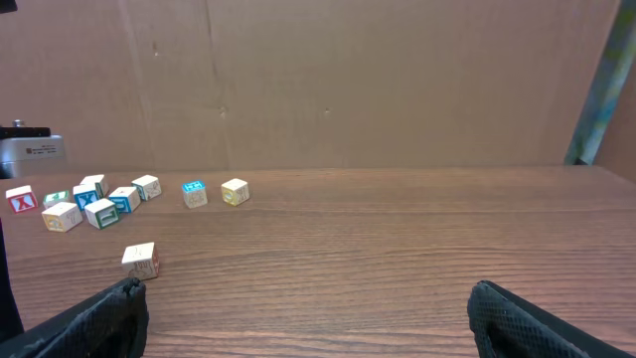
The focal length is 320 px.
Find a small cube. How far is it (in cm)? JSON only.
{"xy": [235, 190], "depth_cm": 50.1}
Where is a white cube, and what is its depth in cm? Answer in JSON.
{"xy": [146, 184], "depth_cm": 52.3}
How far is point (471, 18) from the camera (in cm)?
52.6
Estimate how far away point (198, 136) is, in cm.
61.8
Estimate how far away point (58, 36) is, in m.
0.547
